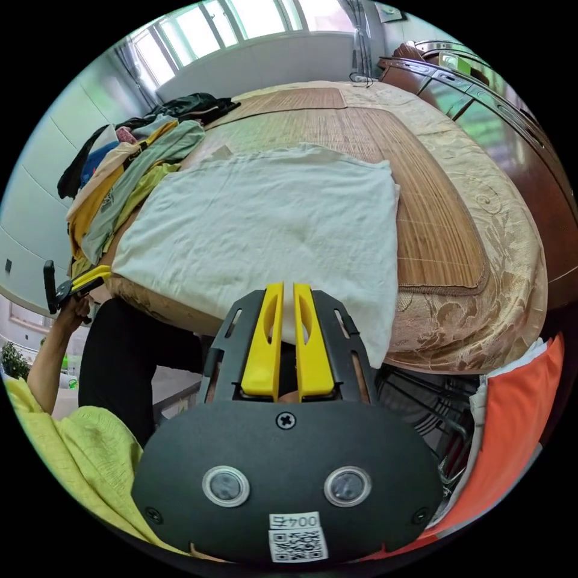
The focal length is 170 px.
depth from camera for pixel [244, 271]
215 mm

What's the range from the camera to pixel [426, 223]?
192 mm

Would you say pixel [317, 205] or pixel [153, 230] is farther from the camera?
pixel [153, 230]

